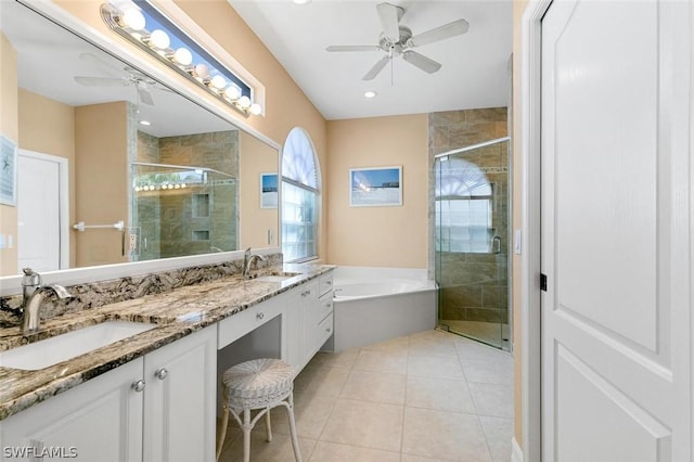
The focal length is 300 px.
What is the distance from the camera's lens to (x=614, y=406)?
2.67 feet

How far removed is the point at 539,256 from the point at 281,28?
247 centimetres

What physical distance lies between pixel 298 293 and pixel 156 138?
1.25m

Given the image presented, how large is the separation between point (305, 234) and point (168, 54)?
2.63 meters

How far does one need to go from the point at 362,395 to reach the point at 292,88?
3.02 meters

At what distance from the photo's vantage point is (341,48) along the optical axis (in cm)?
221

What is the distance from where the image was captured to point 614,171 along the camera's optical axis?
81 cm

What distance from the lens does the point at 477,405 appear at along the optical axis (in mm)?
2025

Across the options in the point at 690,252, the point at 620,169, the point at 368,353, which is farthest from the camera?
the point at 368,353

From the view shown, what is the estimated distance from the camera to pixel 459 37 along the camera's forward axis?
2523 millimetres

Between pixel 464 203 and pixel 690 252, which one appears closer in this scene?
pixel 690 252

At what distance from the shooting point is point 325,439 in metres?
1.69

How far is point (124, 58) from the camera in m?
1.37

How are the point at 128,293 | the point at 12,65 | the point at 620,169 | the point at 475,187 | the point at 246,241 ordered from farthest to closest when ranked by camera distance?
the point at 475,187 > the point at 246,241 > the point at 128,293 > the point at 12,65 > the point at 620,169

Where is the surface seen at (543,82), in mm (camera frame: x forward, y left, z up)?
(1234, -814, 612)

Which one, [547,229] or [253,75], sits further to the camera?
[253,75]

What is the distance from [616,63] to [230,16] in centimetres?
232

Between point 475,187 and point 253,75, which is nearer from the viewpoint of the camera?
point 253,75

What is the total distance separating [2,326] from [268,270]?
5.29 ft

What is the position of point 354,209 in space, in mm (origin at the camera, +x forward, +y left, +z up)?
(4473, -106, 317)

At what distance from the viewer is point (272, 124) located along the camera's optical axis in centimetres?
278

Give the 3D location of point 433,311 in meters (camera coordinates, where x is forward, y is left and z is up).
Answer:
(3.60, -1.04, -0.98)

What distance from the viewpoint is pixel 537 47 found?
1262 millimetres
